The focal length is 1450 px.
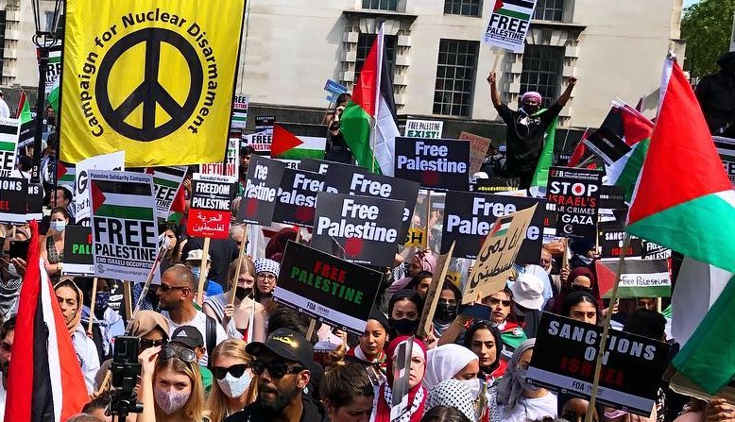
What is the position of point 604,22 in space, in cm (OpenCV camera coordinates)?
(574, -459, 3519)

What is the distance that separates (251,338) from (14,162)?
17.8ft

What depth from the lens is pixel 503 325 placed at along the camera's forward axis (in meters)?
9.69

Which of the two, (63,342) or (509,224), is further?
(509,224)

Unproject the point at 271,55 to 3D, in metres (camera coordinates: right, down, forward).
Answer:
(-2.29, -3.72, 34.62)

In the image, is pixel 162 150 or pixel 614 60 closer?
pixel 162 150

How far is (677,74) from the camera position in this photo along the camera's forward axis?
6.47 metres

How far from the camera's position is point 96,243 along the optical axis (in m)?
9.05

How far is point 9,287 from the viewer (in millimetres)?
10297

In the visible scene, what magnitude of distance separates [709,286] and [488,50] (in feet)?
94.3

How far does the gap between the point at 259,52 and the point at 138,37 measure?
2599 cm

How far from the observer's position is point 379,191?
37.0 ft

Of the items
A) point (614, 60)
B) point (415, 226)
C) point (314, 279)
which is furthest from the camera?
point (614, 60)

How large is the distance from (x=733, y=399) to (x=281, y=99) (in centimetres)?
2899

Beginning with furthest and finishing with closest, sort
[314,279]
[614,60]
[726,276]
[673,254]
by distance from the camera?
[614,60]
[673,254]
[314,279]
[726,276]

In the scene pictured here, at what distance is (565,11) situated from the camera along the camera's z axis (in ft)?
117

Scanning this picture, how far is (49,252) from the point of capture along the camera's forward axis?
1143cm

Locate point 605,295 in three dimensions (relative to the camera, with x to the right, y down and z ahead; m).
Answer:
(1.76, 0.62, 10.72)

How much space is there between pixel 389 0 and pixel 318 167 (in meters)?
22.8

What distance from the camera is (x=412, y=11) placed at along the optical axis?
115ft

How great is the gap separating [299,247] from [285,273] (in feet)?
0.64

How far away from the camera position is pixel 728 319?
5.79 metres

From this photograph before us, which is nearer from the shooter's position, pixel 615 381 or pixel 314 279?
pixel 615 381
